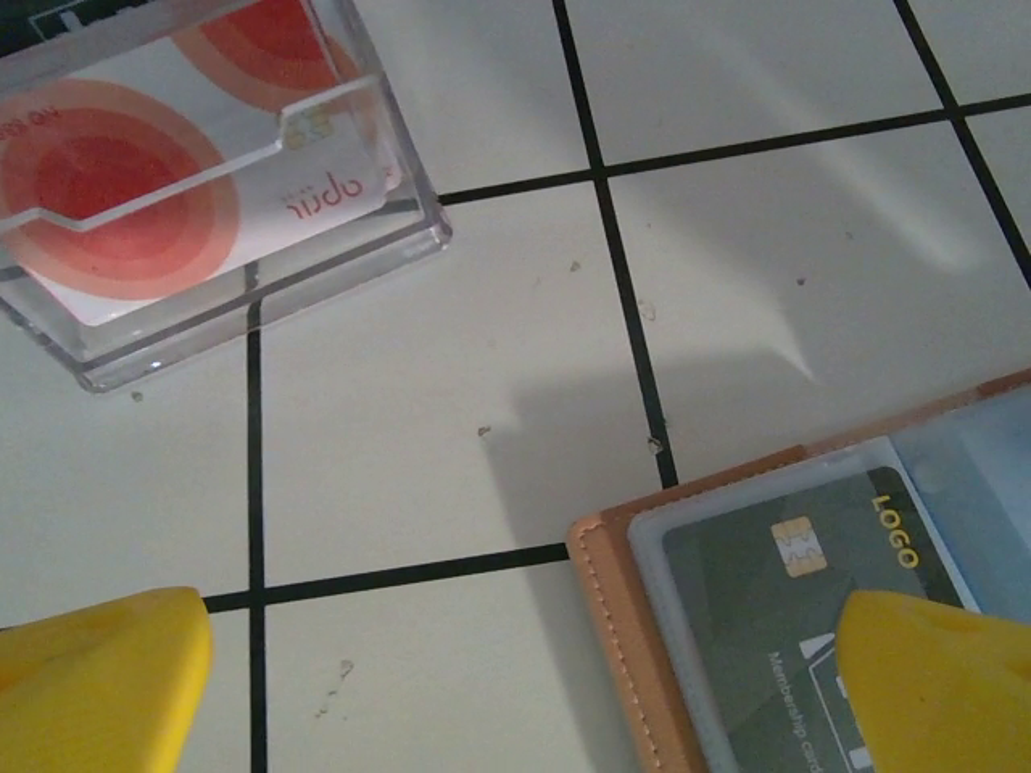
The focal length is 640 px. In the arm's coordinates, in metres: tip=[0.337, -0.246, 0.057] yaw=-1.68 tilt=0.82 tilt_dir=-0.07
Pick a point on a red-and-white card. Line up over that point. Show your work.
Red-and-white card: at (161, 186)
Going straight down, the gripper lands at: (532, 623)
Offset right in the picture ≈ -0.083 m
Offset up in the picture ≈ 0.095 m
Picture right, in the arm's axes = (cos(yaw), sin(yaw)) = (cos(-1.68), sin(-1.68)) = (-0.109, -0.994)
Picture up, in the arm's axes = (-sin(yaw), cos(yaw)) = (0.994, -0.109)
Move = offset right * picture right + offset up * picture up = -0.083 * (-0.109, -0.994) + 0.095 * (0.994, -0.109) = (0.103, 0.072) m
New position = tip + move = (0.337, -0.246) + (0.103, 0.072) = (0.440, -0.174) m
Distance to move = sqrt(0.103^2 + 0.072^2) = 0.126 m
Already lined up (within 0.02 m)? 0.126 >= 0.02, so no
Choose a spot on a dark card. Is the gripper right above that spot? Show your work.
Dark card: at (757, 604)
Going straight down, the gripper lands at: (532, 623)
Offset right in the picture ≈ 0.047 m
Offset up in the picture ≈ 0.003 m
Picture right, in the arm's axes = (cos(yaw), sin(yaw)) = (cos(-1.68), sin(-1.68)) = (-0.109, -0.994)
Picture up, in the arm's axes = (-sin(yaw), cos(yaw)) = (0.994, -0.109)
Move = offset right * picture right + offset up * picture up = 0.047 * (-0.109, -0.994) + 0.003 * (0.994, -0.109) = (-0.002, -0.047) m
New position = tip + move = (0.337, -0.246) + (-0.002, -0.047) = (0.335, -0.293) m
Distance to move = sqrt((-0.002)^2 + (-0.047)^2) = 0.047 m
Lined up (within 0.02 m)? 0.047 >= 0.02, so no
